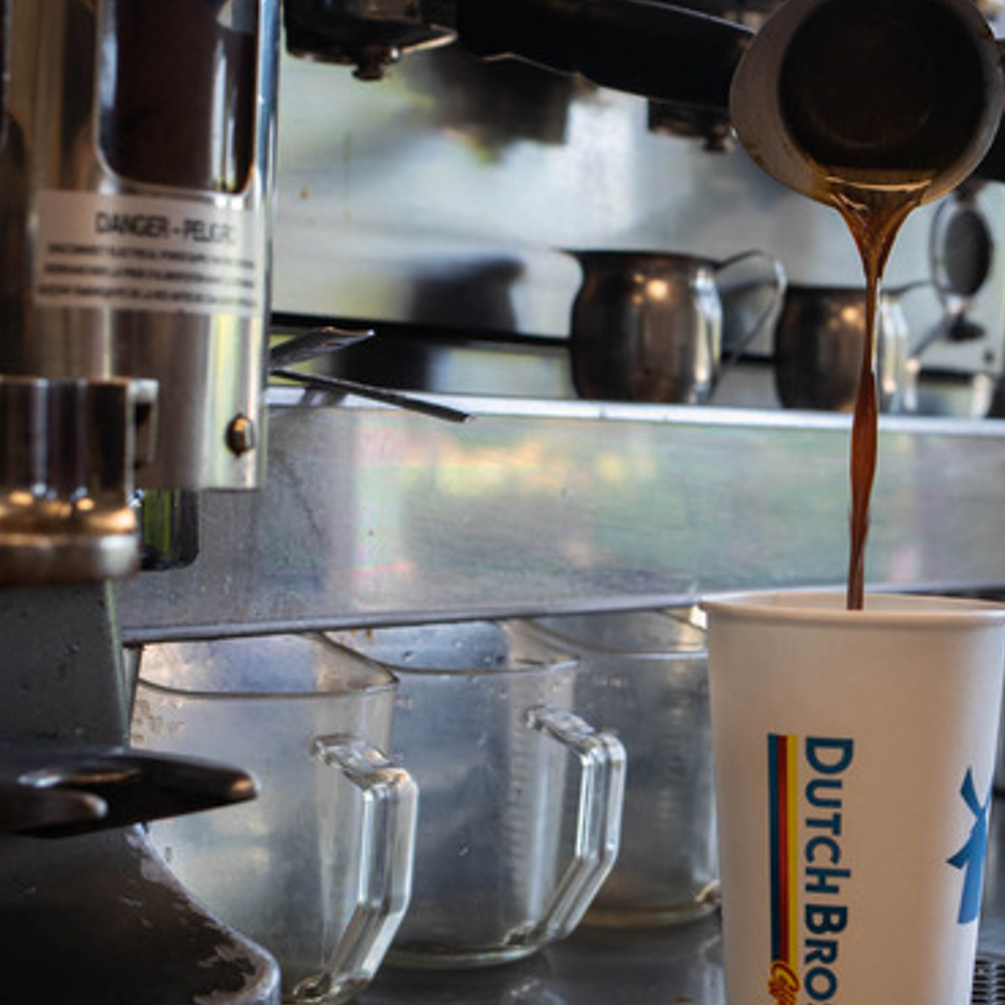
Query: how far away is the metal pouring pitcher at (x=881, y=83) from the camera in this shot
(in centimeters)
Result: The distance from the camera to the metal pouring pitcher at (x=881, y=83) is 103.0 cm.
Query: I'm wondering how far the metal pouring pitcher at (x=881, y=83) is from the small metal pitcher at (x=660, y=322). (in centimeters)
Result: Between the small metal pitcher at (x=660, y=322) and the metal pouring pitcher at (x=881, y=83), the distance is 24.9 cm.
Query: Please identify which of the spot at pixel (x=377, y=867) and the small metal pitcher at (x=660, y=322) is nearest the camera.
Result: Looking at the spot at pixel (x=377, y=867) and the small metal pitcher at (x=660, y=322), what sits nearer the lens is the spot at pixel (x=377, y=867).
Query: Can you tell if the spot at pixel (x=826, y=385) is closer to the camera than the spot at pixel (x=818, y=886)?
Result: no
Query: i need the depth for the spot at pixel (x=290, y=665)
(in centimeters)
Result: The distance from the camera to the spot at pixel (x=290, y=665) comes out to 108.3 cm.
